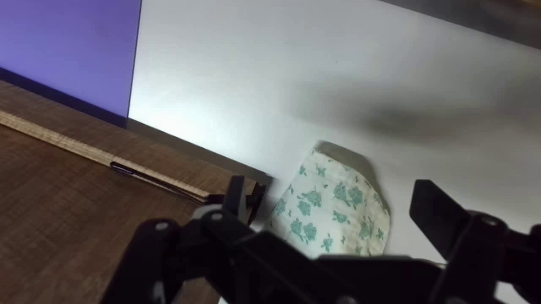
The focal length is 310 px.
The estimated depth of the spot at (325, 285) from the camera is 7.3 centimetres.
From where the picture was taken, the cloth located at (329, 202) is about 25.6 centimetres away.
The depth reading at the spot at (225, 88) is 28.3 centimetres.
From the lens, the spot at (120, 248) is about 21.0 centimetres away.
